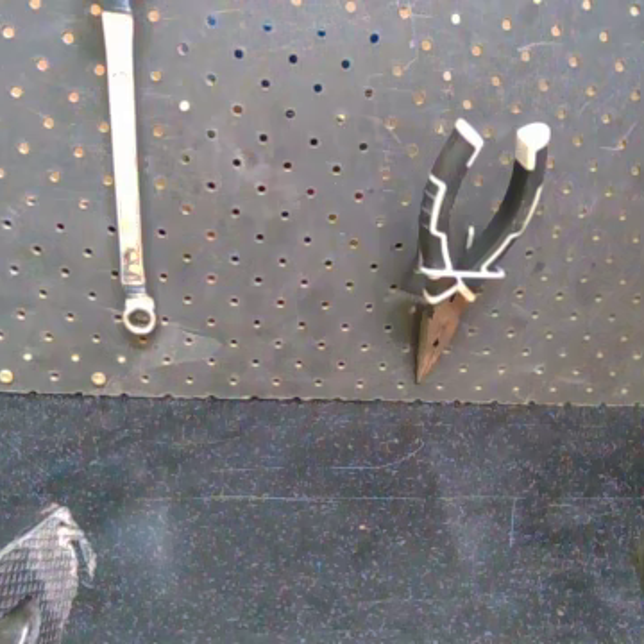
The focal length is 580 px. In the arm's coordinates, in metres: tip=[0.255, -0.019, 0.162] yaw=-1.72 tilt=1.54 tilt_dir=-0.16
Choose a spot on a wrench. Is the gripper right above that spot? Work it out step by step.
Wrench: pixel (122, 63)
Going straight down, the gripper lands: below the image
Offset right in the image ≈ -0.130 m
Offset up in the image ≈ 0.240 m
Image right, in the arm's axes = (cos(yaw), sin(yaw)) = (cos(-1.72), sin(-1.72)) = (-0.149, -0.989)
Image up, in the arm's axes = (-sin(yaw), cos(yaw)) = (0.989, -0.149)
Move = offset right × image right + offset up × image up = -0.130 × (-0.149, -0.989) + 0.240 × (0.989, -0.149) = (0.257, 0.093) m
Goal = tip + move = (0.255, -0.019) + (0.257, 0.093) = (0.512, 0.074) m
Length of the move = √(0.257² + 0.093²) = 0.273 m
Lined up (within 0.02 m)? 0.273 ≥ 0.02, so no
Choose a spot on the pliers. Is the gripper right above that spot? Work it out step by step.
Pliers: pixel (455, 276)
Going straight down, the gripper lands: below the image
Offset right in the image ≈ 0.053 m
Offset up in the image ≈ 0.217 m
Image right, in the arm's axes = (cos(yaw), sin(yaw)) = (cos(-1.72), sin(-1.72)) = (-0.149, -0.989)
Image up, in the arm's axes = (-sin(yaw), cos(yaw)) = (0.989, -0.149)
Move = offset right × image right + offset up × image up = 0.053 × (-0.149, -0.989) + 0.217 × (0.989, -0.149) = (0.207, -0.085) m
Goal = tip + move = (0.255, -0.019) + (0.207, -0.085) = (0.462, -0.104) m
Length of the move = √(0.207² + (-0.085)²) = 0.224 m
Lined up (within 0.02 m)? 0.224 ≥ 0.02, so no
